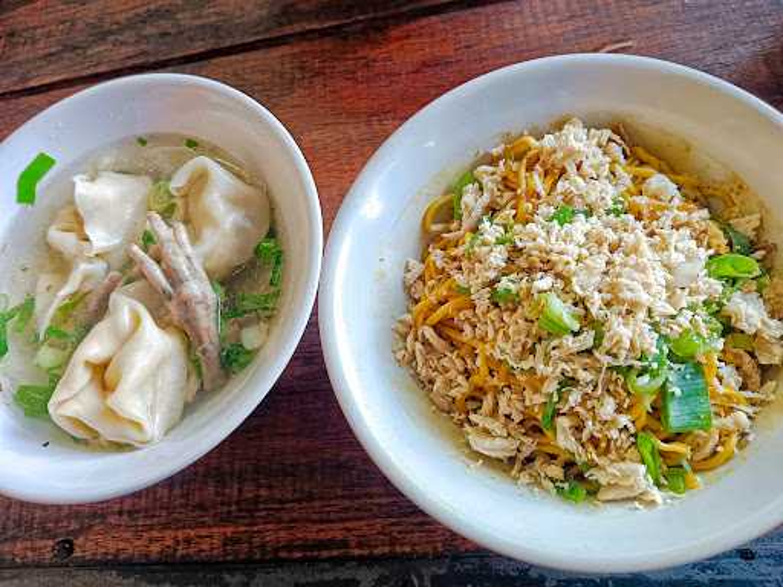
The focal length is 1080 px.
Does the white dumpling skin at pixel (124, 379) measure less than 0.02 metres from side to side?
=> No.
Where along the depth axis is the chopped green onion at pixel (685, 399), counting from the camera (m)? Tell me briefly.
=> Its depth is about 0.38 metres.
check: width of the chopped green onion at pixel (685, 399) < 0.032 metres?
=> Yes.
